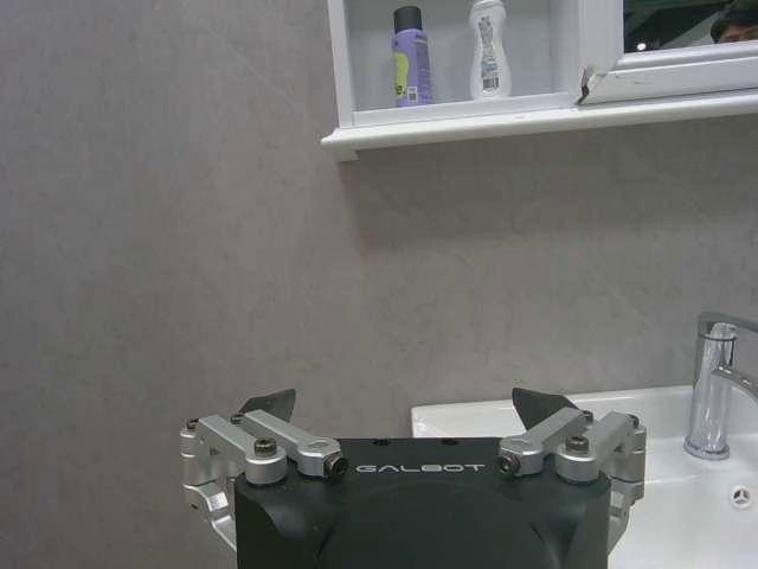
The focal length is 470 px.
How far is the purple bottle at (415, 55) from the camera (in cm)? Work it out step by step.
Actual size ≈ 3.9 cm
Opposite edges: (396, 57), (428, 54)
Apparent size = √((428 − 396)² + (57 − 54)²) = 32 px
Distance = focal length × actual size / apparent size = 470 × 3.9 / 32 = 57.3 cm
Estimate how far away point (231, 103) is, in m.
0.645
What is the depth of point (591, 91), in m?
0.516
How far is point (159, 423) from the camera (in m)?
0.722
